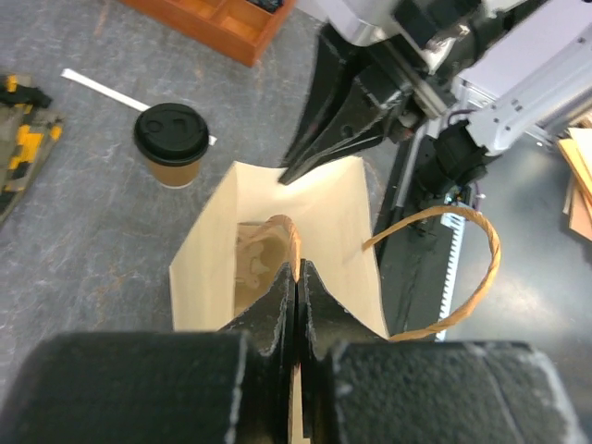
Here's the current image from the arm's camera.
Operator: Point to the paper bag. Answer "none" if you can't see it.
Robot: [324, 222]
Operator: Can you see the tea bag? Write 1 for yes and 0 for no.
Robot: 0
Operator: please estimate depth for pixel [423, 97]
Use millimeters. A rough figure will do. Don't use digits.
Robot: One hundred sixty-nine millimetres
Operator: From where this photo was taken, how far away is the worktop near [92, 240] in millimeters? A rough figure will do. Don't use digits. Answer "none" if you can't see it.
Robot: Four hundred fifty-eight millimetres
Operator: Tell me how far into the scene the takeout coffee sits, measured from the camera. Use millimeters. A rough figure will do. Don't use digits. Answer "none" if you can't see it.
Robot: Four hundred twenty-one millimetres
